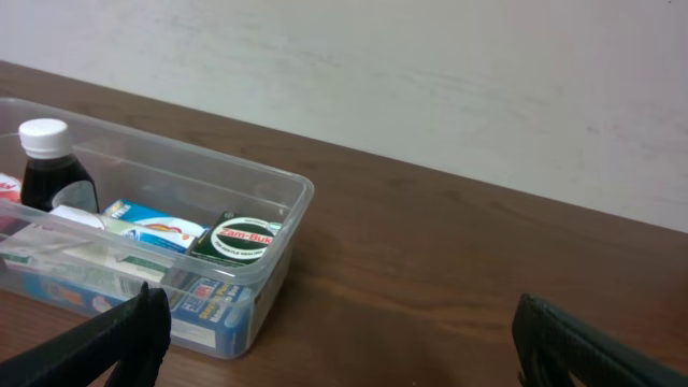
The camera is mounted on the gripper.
**Question:** The bottle — how far ahead of the fingertips along the approach axis? Reply in plain English.
**Answer:** The fingertips would draw even with the bottle after a forward move of 19.1 cm.

**Question:** Is 10 cm more than the distance from the fingertips to the white ribbed cap? (Y/N)
**Answer:** N

**Question:** Is the bottle rightward of where the gripper currently is? (Y/N)
**Answer:** N

**Question:** Would the gripper still be short of the container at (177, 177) after advancing 60 cm in the direction it points? (Y/N)
**Answer:** N

**Question:** Side of the container with respect to the end effector: left or right? Reply in plain English.
**Answer:** The container lies to the gripper's left.

